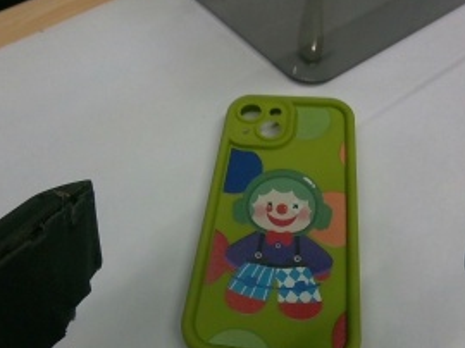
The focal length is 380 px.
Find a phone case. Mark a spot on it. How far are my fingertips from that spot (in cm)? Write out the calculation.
Where the fingertips would meet: pixel (279, 207), depth ≈ 11.4 cm
Phone case: pixel (271, 314), depth ≈ 16.1 cm
Forward = object depth − fingertip depth = 16.1 − 11.4 = 4.7 cm
Right of the fingertips ≈ 0.0 cm
Down from the fingertips ≈ 4.9 cm
Distance = √(forward² + right² + down²) = √(4.7² + 0.0² + 4.9²) = 6.8 cm
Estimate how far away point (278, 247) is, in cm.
17.7
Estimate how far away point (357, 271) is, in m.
0.167
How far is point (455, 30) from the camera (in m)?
0.268
